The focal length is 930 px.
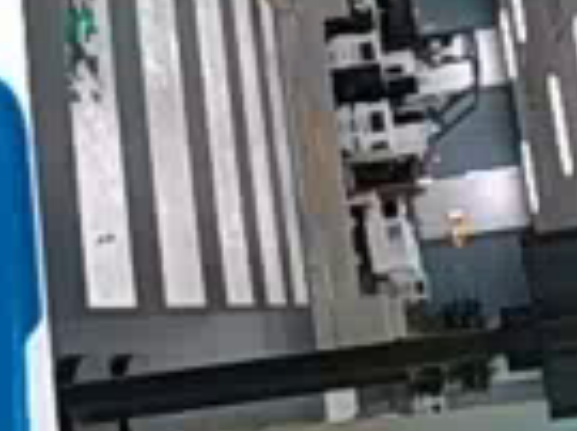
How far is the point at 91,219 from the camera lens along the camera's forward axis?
2.82 m

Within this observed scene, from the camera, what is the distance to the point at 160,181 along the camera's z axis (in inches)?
139.43

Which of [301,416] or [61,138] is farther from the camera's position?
[301,416]

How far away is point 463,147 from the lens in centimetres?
849.1

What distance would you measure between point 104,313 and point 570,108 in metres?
5.80

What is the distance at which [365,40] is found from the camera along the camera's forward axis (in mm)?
8256

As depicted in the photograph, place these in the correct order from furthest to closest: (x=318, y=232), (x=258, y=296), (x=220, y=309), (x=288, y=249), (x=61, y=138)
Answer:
(x=318, y=232), (x=288, y=249), (x=258, y=296), (x=220, y=309), (x=61, y=138)

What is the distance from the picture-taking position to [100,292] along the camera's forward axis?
2821mm

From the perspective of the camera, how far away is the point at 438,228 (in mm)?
8649

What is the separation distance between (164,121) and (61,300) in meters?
1.30

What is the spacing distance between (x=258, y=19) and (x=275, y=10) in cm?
88.8

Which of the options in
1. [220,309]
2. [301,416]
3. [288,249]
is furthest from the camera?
[288,249]

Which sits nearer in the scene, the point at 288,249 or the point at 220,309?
the point at 220,309

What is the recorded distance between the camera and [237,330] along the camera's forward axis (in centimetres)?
444.4

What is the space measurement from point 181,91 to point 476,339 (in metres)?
2.60

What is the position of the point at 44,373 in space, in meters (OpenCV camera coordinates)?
(-0.162, 0.105, 0.629)

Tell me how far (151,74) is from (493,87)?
5.44 metres

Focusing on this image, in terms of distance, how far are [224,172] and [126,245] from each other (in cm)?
151.7

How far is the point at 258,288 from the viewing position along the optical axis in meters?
4.91

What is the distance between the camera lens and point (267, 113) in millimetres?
5904

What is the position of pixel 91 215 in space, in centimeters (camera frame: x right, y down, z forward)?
(-59.0, -0.3, 282.1)

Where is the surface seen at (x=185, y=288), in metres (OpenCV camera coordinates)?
(-0.399, 0.281, 3.672)
